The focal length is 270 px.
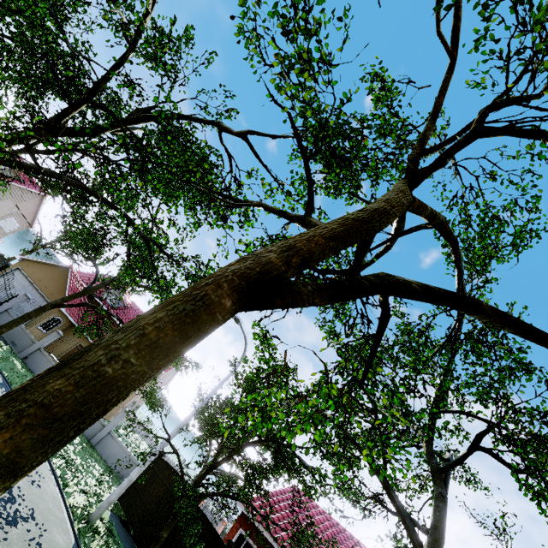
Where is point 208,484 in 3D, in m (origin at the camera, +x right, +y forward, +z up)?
(-2.16, 9.03, -6.93)

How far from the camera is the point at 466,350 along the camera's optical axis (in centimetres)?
988

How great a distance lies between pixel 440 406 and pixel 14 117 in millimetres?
13213

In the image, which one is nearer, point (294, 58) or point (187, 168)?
point (294, 58)

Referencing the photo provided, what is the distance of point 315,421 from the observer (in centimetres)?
517

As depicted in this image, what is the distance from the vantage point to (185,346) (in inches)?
83.4

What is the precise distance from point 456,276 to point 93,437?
2137 cm

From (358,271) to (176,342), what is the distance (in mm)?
3310

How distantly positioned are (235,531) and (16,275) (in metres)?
26.3

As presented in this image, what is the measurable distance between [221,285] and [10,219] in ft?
140

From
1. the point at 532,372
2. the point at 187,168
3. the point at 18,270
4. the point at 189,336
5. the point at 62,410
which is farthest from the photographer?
the point at 18,270

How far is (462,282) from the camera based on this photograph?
24.3ft

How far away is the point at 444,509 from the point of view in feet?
27.0

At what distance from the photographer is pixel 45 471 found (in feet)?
32.9

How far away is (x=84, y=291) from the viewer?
60.6 ft

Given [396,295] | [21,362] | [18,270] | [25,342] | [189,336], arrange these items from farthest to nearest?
[18,270] → [25,342] → [21,362] → [396,295] → [189,336]

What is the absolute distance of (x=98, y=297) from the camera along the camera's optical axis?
19.7 meters

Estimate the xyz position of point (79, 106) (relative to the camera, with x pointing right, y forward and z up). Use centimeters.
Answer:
(-682, 959, 586)

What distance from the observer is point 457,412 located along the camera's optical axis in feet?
33.7

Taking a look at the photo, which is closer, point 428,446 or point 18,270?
point 428,446

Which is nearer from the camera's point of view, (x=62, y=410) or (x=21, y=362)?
(x=62, y=410)

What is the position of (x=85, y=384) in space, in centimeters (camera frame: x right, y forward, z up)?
(-120, 174, -70)

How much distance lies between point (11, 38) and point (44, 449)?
44.5 m
